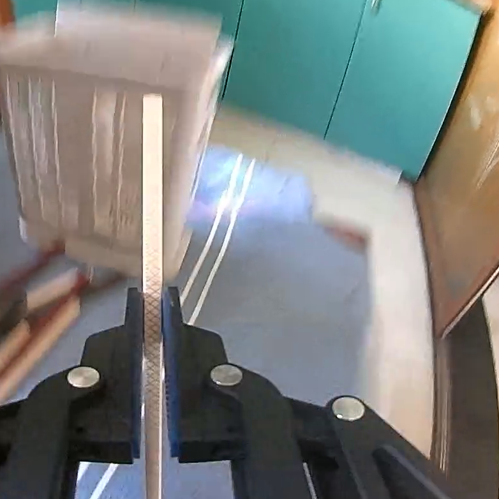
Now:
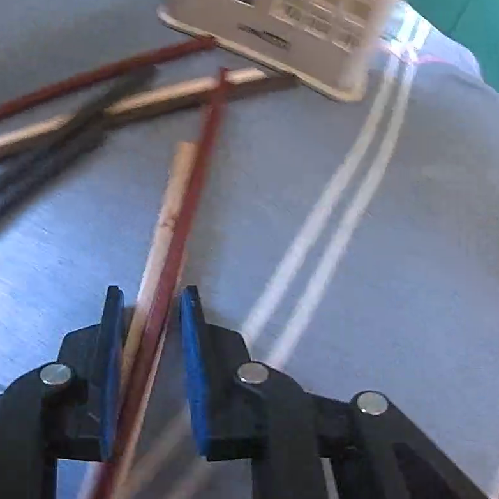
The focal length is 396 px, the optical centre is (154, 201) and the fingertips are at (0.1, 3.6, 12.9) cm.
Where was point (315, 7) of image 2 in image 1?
[125, 209]
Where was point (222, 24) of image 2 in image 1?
[63, 233]
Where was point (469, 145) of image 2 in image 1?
[280, 282]
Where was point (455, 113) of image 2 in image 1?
[266, 254]
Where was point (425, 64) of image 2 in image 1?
[246, 212]
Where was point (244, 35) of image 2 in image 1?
[79, 238]
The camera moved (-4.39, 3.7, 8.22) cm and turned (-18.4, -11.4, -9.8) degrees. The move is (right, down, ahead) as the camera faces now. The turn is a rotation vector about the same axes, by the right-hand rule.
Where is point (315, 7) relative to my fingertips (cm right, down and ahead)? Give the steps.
In image 1: (125, 209)
Lens distortion: too large to triangulate
Depth by eye ≈ 18.0 cm
Right of the camera ≈ 8.6 cm
Down from the camera ≈ -10.4 cm
From the fingertips = (right, down, depth) − fingertips = (8.6, -10.4, 18.0) − (0.1, 3.6, 12.9) = (8.5, -14.0, 5.1) cm
Between the fingers? no
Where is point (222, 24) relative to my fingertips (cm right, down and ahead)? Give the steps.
In image 1: (63, 233)
Lens distortion: too large to triangulate
Depth by eye ≈ 21.8 cm
Right of the camera ≈ 4.1 cm
Down from the camera ≈ -10.6 cm
From the fingertips = (right, down, depth) − fingertips = (4.1, -10.6, 21.8) − (0.1, 3.6, 12.9) = (4.0, -14.2, 8.9) cm
Between the fingers? no
